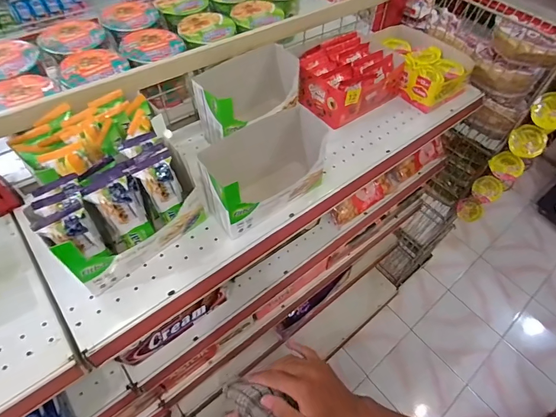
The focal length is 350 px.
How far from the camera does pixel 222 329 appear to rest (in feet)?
2.222

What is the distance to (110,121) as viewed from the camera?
1.622 feet

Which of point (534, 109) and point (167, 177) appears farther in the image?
point (534, 109)

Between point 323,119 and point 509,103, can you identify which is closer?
point 323,119

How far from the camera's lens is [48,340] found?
44.5 centimetres

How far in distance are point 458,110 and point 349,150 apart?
0.301 m

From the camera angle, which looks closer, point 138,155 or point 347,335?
point 138,155

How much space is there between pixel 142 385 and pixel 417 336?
1246 mm

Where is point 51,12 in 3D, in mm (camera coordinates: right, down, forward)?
(-896, -781, 1455)

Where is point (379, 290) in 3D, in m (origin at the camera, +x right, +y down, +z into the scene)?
(0.434, 0.349, 1.445)

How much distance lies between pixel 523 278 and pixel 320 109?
1.572m

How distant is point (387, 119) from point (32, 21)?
4.924 feet

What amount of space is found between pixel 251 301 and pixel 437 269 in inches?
50.67

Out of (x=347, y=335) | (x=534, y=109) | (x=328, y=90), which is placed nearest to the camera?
(x=328, y=90)

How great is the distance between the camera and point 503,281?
5.401 feet

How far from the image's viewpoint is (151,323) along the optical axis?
0.476 metres

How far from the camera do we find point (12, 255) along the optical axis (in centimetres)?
51.9

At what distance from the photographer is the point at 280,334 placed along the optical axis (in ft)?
3.426

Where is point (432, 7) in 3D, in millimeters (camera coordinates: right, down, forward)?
(376, -487, 814)

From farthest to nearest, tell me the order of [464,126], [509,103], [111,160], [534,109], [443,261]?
1. [443,261]
2. [464,126]
3. [509,103]
4. [534,109]
5. [111,160]

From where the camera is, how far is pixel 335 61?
719 millimetres

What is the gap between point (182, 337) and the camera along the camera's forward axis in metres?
0.637

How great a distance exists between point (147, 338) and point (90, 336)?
171 mm
